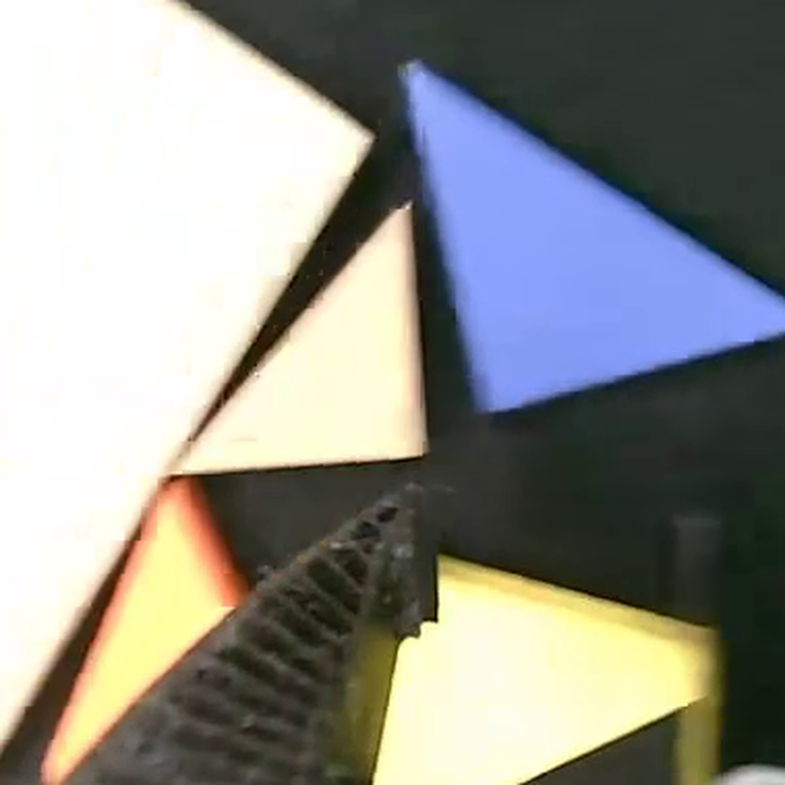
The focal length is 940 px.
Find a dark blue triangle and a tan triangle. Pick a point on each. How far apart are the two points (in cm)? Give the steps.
Dark blue triangle: at (564, 264), depth: about 13.1 cm
Tan triangle: at (338, 378), depth: about 13.4 cm
Difference across the image: about 3.6 cm
Depth difference = 13.4 - 13.1 = 0.3 cm
Distance = sqrt(difference across the image^2 + depth difference^2) = sqrt(3.6^2 + 0.3^2) = 3.6 cm
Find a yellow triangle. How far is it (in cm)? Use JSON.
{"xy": [522, 688], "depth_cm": 15.2}
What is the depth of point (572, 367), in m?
0.135
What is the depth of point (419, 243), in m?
0.135
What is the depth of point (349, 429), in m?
0.136
